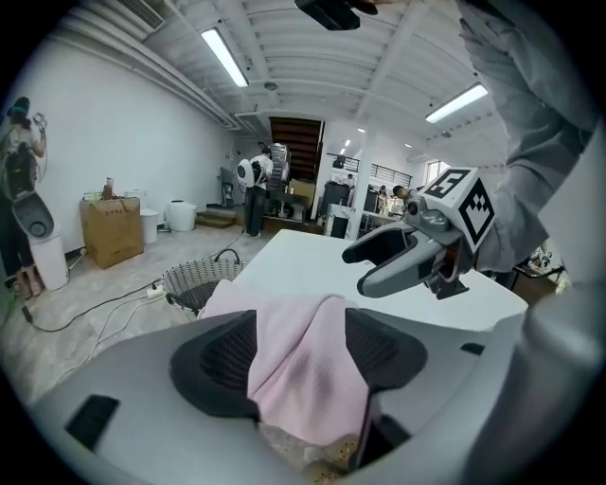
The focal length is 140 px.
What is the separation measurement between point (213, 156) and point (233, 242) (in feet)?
8.443

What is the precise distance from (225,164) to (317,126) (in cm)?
263.9

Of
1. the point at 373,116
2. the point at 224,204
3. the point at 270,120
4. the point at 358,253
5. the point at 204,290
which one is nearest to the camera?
the point at 358,253

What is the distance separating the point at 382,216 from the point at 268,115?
3.294m

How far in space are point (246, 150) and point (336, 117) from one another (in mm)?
3268

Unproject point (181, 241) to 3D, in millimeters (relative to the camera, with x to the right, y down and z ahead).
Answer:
(-1776, -22, 1706)

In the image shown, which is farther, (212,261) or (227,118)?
(227,118)

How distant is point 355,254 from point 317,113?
3.339m

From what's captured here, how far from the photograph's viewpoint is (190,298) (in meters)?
0.576

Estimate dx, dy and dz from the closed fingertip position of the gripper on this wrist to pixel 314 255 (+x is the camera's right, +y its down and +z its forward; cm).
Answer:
(3.7, -0.2, 46.4)

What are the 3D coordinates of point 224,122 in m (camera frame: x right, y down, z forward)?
(-1.928, -2.939, 2.622)

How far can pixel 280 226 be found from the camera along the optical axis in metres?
2.963

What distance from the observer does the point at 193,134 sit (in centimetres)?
204.0

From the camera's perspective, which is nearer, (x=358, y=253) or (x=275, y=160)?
(x=358, y=253)

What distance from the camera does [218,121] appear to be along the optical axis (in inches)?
99.08

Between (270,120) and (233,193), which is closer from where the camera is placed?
(270,120)

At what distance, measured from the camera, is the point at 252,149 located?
4227 millimetres

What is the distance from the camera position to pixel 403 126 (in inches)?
87.08

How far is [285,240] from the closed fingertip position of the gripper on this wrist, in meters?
0.583

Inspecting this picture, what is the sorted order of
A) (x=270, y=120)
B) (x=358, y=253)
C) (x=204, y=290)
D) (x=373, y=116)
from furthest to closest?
1. (x=270, y=120)
2. (x=373, y=116)
3. (x=204, y=290)
4. (x=358, y=253)

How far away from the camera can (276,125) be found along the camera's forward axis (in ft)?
9.533

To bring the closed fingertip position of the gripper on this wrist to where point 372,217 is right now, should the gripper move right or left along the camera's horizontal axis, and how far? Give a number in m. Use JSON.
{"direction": "right", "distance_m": 1.417}

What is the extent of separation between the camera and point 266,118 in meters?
2.670

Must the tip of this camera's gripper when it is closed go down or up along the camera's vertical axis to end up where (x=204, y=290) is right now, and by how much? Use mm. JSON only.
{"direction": "down", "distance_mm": 198}

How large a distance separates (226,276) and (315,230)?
2447 mm

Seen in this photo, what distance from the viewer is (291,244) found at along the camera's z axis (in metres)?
0.638

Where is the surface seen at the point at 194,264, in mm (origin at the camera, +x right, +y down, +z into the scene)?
(-537, 109, 600)
